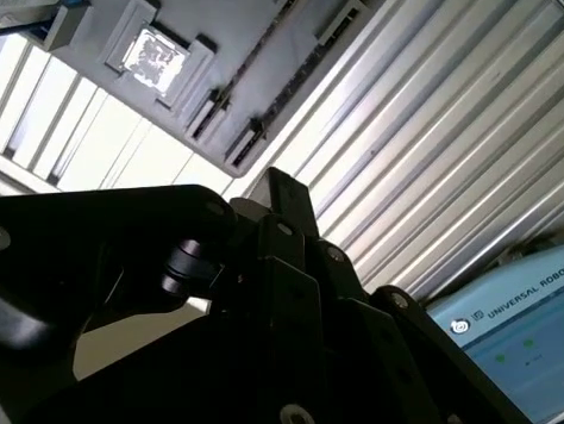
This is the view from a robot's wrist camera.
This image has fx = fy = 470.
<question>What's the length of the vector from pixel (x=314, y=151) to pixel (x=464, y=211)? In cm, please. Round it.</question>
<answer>14 cm</answer>
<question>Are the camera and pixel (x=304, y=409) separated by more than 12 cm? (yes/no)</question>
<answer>No</answer>
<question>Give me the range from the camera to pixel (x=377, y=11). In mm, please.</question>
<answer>326 mm</answer>
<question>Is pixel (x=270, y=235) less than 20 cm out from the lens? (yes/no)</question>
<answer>Yes</answer>
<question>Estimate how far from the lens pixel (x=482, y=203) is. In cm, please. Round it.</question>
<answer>40 cm</answer>
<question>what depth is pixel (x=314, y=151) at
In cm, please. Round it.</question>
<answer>38 cm</answer>
